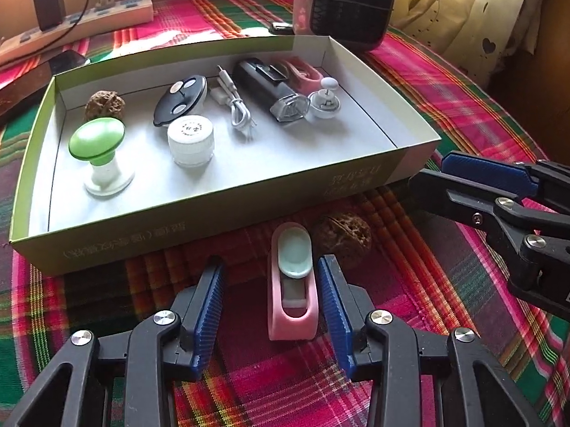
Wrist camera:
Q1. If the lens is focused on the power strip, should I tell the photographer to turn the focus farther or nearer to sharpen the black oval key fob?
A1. nearer

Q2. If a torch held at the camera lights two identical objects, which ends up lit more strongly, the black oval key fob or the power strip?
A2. the black oval key fob

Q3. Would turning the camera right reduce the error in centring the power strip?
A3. no

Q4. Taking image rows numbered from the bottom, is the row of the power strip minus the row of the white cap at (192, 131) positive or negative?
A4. positive

